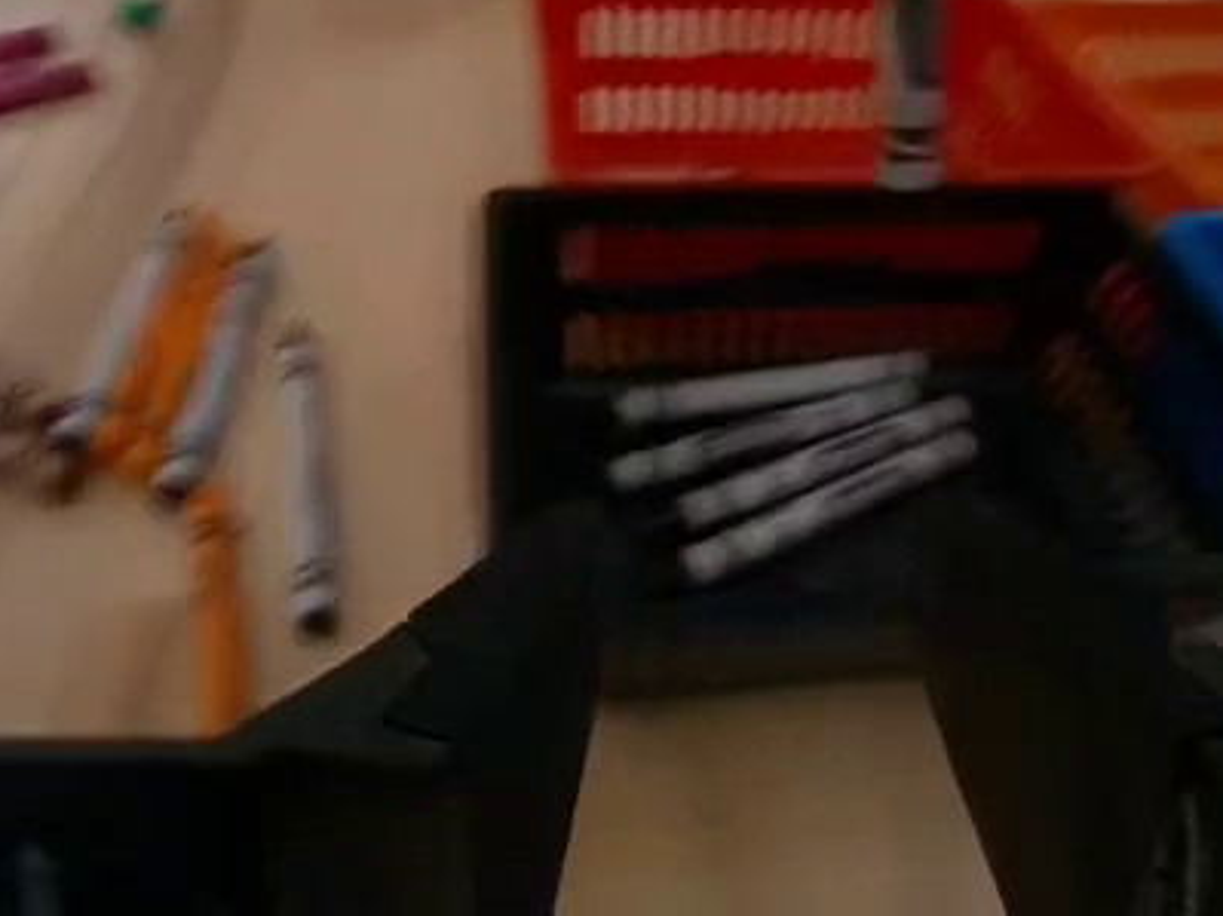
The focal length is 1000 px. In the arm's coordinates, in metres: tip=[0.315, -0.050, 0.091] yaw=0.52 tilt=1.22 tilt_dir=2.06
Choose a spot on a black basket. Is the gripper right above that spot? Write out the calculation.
Black basket: at (1046, 470)
Spot straight below the gripper: (698, 901)
Gap right in the image ~ 0.087 m
Gap up in the image ~ 0.102 m
Image right, in the arm's axes = (cos(yaw), sin(yaw)) = (cos(0.52), sin(0.52)) = (0.868, 0.497)
Image up, in the arm's axes = (-sin(yaw), cos(yaw)) = (-0.497, 0.868)
Move = gap right * image right + gap up * image up = 0.087 * (0.868, 0.497) + 0.102 * (-0.497, 0.868) = (0.025, 0.132) m
New position = tip + move = (0.315, -0.050) + (0.025, 0.132) = (0.340, 0.082) m
Distance to move = sqrt(0.025**2 + 0.132**2) = 0.134 m
Lined up (within 0.02 m)? 0.134 >= 0.02, so no
